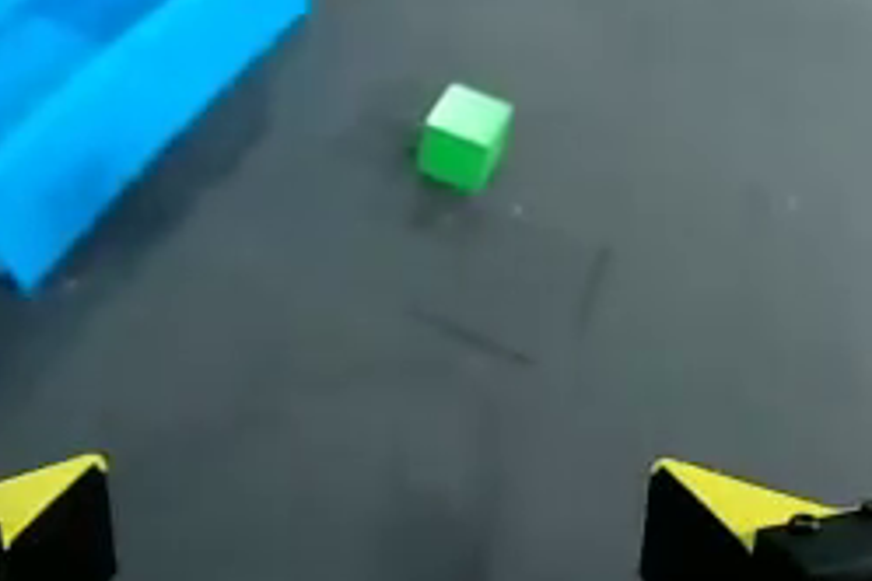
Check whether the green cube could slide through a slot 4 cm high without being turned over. Yep.
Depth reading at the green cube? 30.3 cm.
